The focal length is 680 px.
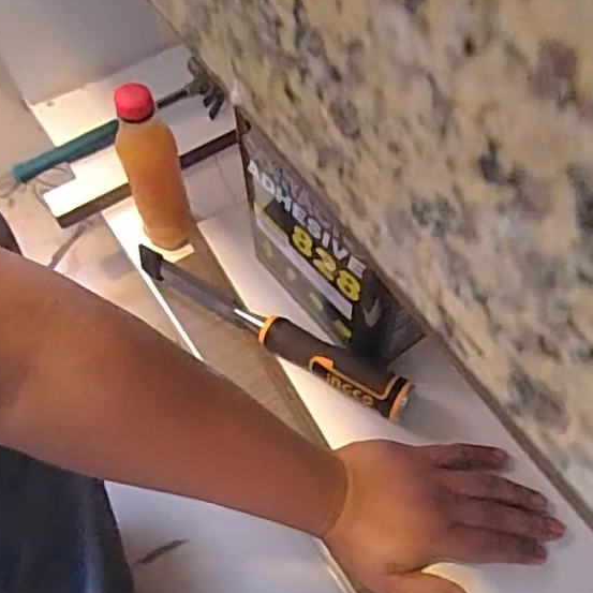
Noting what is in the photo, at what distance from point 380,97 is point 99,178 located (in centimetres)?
72.5

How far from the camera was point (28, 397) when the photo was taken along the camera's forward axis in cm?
31.8

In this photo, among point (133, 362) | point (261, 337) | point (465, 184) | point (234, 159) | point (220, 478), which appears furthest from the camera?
point (234, 159)

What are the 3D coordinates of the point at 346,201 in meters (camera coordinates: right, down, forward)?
(0.006, -0.011, 0.080)

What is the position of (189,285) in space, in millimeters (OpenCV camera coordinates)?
(-96, -9, 611)

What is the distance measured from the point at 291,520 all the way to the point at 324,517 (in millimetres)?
23

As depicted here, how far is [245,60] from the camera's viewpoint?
0.086 m

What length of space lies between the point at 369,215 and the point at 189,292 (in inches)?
21.67

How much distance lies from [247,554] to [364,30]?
67.7cm

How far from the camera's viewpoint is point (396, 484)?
480mm

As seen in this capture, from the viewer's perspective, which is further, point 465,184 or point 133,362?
point 133,362

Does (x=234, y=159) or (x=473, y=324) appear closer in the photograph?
(x=473, y=324)

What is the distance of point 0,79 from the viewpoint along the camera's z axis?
3.639 ft

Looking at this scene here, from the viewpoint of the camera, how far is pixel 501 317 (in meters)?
0.063

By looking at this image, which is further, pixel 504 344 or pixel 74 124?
pixel 74 124

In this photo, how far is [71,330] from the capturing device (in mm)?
322

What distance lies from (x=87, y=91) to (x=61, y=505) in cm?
51.9

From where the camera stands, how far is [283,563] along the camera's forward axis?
2.186 ft

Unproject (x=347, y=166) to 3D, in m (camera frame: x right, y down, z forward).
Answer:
(0.006, -0.014, 0.075)

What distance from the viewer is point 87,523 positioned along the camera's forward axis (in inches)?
19.69

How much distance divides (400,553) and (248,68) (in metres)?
0.425

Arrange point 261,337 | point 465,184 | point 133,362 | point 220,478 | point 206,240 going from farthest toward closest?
1. point 206,240
2. point 261,337
3. point 220,478
4. point 133,362
5. point 465,184

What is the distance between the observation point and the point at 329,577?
0.656m
